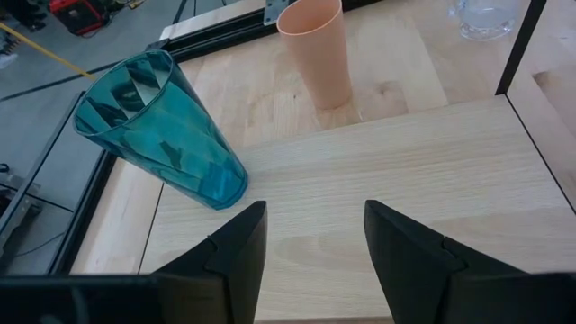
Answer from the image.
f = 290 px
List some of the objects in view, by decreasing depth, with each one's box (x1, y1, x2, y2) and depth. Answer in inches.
1. clear glass cup: [450, 0, 518, 40]; 16.3 in
2. peach plastic cup: [277, 0, 352, 109]; 12.2 in
3. clear glass cup: [74, 50, 248, 210]; 7.7 in

